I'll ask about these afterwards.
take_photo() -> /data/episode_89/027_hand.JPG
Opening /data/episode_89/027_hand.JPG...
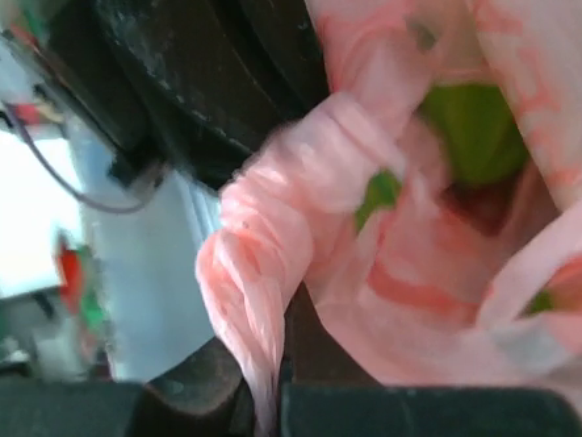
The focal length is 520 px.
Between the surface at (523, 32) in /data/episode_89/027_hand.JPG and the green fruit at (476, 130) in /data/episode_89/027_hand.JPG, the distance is 1.2 inches.
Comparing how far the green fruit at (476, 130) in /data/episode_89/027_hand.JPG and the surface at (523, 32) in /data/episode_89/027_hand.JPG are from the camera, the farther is the green fruit at (476, 130) in /data/episode_89/027_hand.JPG.
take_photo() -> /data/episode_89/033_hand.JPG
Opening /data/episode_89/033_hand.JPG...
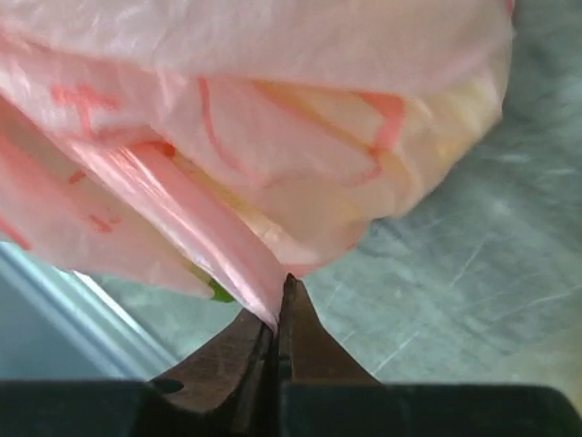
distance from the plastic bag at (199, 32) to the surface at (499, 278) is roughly 6.2 inches
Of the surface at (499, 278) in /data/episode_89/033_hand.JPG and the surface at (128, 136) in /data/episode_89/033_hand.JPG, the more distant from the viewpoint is the surface at (499, 278) in /data/episode_89/033_hand.JPG.
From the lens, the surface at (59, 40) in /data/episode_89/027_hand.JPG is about 4.1 inches away.
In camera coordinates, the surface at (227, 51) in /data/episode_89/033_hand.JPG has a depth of 4.8 inches.
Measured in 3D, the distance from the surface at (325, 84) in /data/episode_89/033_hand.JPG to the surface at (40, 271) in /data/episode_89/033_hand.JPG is 14.1 inches.
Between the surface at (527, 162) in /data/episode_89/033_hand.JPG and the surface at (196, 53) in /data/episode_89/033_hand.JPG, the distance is 5.0 inches.
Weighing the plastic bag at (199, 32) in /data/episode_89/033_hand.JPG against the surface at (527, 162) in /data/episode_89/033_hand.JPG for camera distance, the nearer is the plastic bag at (199, 32) in /data/episode_89/033_hand.JPG.
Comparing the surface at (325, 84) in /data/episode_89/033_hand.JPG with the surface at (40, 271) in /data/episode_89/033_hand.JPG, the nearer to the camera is the surface at (325, 84) in /data/episode_89/033_hand.JPG.
